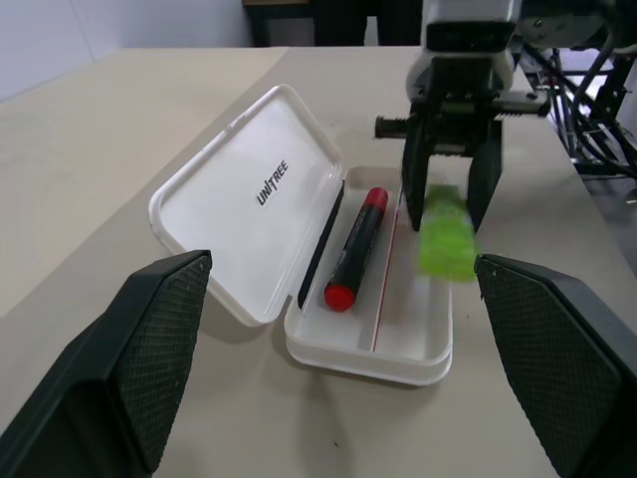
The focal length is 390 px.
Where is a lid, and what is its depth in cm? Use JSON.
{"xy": [253, 199], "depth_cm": 25.2}
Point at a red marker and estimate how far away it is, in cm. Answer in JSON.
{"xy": [345, 279], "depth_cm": 23.3}
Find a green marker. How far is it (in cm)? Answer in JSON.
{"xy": [448, 243], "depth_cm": 19.9}
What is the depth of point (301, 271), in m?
0.259
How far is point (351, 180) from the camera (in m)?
0.351
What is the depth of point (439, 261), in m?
0.196
